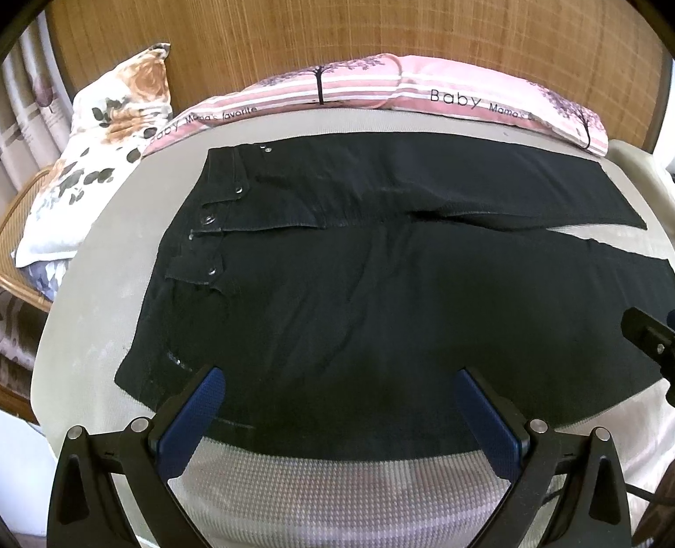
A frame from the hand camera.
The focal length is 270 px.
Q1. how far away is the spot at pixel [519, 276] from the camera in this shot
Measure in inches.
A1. about 8.3 inches

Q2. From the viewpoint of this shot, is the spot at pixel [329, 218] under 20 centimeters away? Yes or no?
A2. no

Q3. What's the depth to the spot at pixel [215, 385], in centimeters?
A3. about 9.8 centimeters

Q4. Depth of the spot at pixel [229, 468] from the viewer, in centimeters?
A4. about 14.1 centimeters

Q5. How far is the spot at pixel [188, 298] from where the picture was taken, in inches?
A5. about 8.5 inches

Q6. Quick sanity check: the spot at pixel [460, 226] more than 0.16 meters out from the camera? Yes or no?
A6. yes

